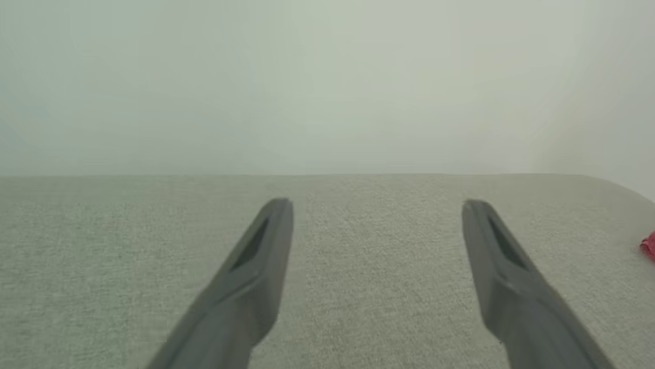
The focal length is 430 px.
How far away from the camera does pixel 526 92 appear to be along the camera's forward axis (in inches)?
25.15

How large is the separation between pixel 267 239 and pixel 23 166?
449 mm

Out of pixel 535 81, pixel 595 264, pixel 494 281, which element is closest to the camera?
pixel 494 281

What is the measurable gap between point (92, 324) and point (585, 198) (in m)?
0.481

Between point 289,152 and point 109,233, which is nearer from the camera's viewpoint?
point 109,233

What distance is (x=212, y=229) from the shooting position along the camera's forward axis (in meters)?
0.259

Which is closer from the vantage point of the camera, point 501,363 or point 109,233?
point 501,363

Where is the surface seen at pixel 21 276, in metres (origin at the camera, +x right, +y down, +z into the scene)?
(-0.136, 0.041, 0.195)

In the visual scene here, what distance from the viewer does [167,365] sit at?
0.066 metres

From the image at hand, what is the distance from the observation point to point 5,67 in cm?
39.7

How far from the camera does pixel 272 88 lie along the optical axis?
49.7 centimetres

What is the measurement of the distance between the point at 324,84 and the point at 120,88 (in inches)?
8.64

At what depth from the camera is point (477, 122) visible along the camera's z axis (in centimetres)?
63.1

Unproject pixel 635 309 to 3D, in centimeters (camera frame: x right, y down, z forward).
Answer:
(20.7, 8.4, 26.0)

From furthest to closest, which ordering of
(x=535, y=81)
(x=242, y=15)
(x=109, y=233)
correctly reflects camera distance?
(x=535, y=81), (x=242, y=15), (x=109, y=233)

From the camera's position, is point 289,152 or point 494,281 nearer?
point 494,281

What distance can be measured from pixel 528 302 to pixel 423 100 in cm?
53.6

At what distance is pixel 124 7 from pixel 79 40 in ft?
0.168

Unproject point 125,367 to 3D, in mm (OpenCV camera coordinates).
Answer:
(-76, 69, 162)

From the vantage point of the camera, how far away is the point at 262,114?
508mm

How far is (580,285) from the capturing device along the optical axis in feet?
0.894

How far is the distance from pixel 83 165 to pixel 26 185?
0.195 m

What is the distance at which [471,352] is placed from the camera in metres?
0.199
